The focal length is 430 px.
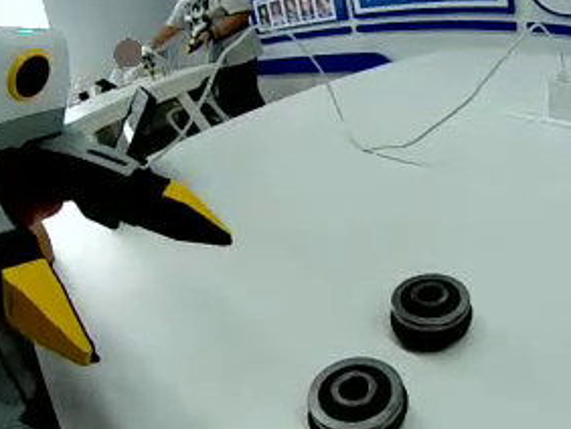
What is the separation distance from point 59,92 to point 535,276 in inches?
11.52

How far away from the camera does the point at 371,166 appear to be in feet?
1.399

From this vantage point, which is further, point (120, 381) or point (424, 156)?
point (424, 156)

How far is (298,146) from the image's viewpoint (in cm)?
53.7

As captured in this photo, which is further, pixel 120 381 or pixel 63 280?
pixel 63 280

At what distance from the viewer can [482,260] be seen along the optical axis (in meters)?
0.253

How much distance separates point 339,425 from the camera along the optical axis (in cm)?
15.2

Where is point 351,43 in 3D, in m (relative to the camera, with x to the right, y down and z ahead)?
(0.437, -1.209, 2.825)

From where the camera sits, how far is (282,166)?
48.3 cm

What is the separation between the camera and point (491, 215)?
0.298 metres

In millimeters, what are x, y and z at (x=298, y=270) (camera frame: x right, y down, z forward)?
(9, 38, 293)

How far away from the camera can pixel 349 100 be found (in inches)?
27.86

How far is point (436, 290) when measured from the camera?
209mm

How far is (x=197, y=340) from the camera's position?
248 mm

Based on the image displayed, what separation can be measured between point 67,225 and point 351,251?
386 millimetres

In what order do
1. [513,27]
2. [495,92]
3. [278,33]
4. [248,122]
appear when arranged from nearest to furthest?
[495,92]
[248,122]
[513,27]
[278,33]

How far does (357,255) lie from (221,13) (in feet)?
7.366

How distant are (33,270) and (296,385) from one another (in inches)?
5.27

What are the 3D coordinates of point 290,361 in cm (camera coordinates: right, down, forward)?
(0.2, 7.7, 21.7)

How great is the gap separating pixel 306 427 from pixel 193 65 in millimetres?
2392

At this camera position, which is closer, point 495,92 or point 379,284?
point 379,284

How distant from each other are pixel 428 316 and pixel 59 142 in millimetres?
213

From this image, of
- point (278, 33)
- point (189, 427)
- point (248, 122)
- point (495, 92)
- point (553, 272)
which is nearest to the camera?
point (189, 427)
